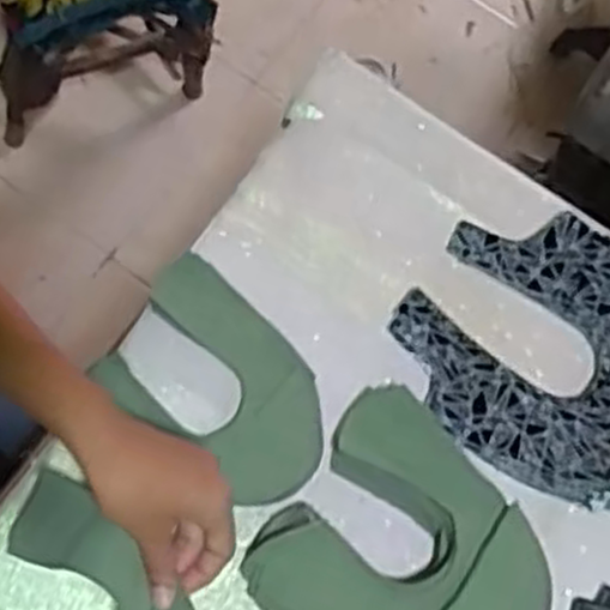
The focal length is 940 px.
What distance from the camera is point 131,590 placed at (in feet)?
1.75

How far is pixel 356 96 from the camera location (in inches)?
29.65

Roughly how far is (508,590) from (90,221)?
3.286ft

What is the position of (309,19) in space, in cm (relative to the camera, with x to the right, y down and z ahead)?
(0.6, -50.1, 166.1)

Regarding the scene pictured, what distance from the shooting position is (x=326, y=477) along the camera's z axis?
0.67 metres

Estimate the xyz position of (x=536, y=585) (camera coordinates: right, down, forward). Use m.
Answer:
(0.145, 0.179, 0.625)

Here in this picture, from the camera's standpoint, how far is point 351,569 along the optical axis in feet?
2.01

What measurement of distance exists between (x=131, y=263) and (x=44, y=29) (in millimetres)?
398

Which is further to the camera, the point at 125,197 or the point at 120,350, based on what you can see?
the point at 125,197

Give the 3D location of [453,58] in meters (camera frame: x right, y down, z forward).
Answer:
(0.257, -0.435, 1.702)

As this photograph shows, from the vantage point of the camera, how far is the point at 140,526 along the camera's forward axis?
0.50 meters

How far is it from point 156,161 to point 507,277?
2.925 feet

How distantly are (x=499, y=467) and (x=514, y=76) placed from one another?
3.974 ft

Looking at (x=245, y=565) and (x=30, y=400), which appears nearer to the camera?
(x=30, y=400)

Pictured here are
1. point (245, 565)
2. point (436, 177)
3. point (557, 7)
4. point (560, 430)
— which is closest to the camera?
point (245, 565)

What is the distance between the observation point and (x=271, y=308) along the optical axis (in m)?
0.70

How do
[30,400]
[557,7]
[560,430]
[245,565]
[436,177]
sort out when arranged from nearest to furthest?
[30,400]
[245,565]
[560,430]
[436,177]
[557,7]

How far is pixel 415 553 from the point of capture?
0.66 metres

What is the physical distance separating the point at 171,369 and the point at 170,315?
0.04 metres

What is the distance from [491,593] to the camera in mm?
620

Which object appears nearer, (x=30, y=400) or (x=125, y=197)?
(x=30, y=400)

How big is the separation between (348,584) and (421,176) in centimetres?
31.8

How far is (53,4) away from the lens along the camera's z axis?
3.808ft
